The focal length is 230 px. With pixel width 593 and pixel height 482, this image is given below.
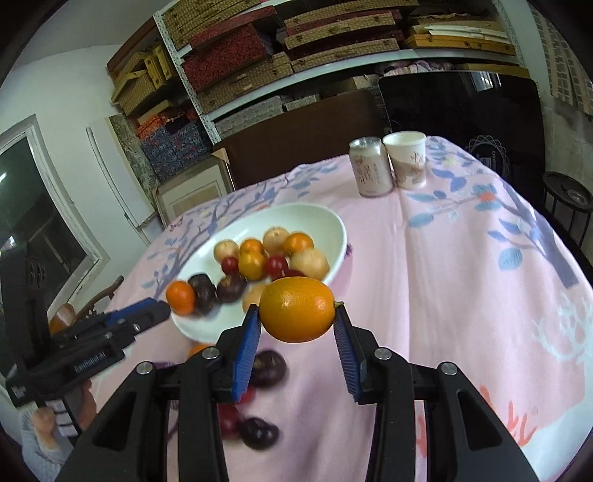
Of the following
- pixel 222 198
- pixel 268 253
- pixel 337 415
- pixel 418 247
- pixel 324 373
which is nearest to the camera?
pixel 337 415

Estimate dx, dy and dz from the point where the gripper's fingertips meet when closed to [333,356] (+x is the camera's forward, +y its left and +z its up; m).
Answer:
(0.056, -0.030, -0.055)

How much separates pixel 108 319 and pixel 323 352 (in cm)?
20.6

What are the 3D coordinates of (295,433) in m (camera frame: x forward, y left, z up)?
(0.140, 0.002, -0.143)

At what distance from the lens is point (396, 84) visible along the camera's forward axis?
706 mm

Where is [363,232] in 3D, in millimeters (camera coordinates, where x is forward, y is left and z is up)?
(301, -89, 28)

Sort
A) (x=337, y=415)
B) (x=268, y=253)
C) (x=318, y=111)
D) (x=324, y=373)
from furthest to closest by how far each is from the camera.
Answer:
(x=318, y=111), (x=268, y=253), (x=324, y=373), (x=337, y=415)

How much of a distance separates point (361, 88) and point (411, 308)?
1.10 meters

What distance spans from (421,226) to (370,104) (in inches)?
35.95

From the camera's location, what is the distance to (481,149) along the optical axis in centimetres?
74.6

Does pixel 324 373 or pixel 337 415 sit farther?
pixel 324 373

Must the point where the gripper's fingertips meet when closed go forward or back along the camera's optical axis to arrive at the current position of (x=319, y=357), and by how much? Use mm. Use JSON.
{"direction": "forward", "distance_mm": 60}

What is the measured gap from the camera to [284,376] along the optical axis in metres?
0.19

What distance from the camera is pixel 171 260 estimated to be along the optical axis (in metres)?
0.47

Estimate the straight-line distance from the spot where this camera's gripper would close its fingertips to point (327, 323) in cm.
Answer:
2.5

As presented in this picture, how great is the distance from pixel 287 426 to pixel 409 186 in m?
0.36

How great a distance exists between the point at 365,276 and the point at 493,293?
139mm

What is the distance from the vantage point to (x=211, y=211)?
22.97 inches

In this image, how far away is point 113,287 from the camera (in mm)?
795

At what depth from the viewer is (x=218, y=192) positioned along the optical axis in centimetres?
121.0

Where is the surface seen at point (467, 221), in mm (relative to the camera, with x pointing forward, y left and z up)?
(222, -209, 39)

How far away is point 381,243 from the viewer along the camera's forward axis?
0.27 meters

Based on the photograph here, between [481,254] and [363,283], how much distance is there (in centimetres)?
13.6

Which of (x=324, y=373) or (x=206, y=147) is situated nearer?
(x=324, y=373)

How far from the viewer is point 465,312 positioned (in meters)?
0.15

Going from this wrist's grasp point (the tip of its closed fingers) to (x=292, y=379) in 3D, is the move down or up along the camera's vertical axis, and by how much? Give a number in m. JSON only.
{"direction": "down", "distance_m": 0.075}

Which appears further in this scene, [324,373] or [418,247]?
[418,247]
